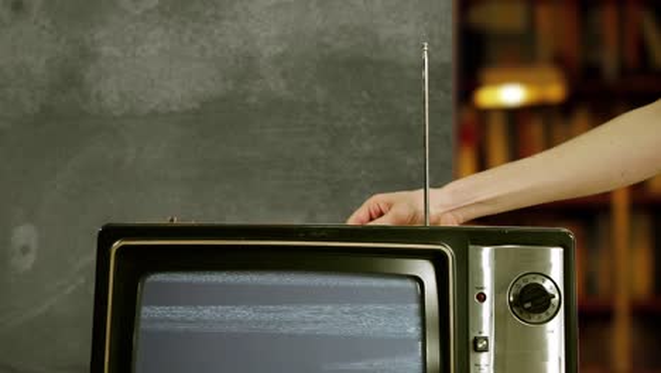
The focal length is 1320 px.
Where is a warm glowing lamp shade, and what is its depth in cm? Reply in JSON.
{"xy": [520, 86], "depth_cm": 303.7}
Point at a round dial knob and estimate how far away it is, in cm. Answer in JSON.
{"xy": [534, 298], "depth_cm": 147.6}
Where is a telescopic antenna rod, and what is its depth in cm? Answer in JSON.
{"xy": [427, 125], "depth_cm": 155.6}
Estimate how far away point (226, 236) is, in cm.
149.0
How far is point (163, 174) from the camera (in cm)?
195.4
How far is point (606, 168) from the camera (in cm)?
176.9
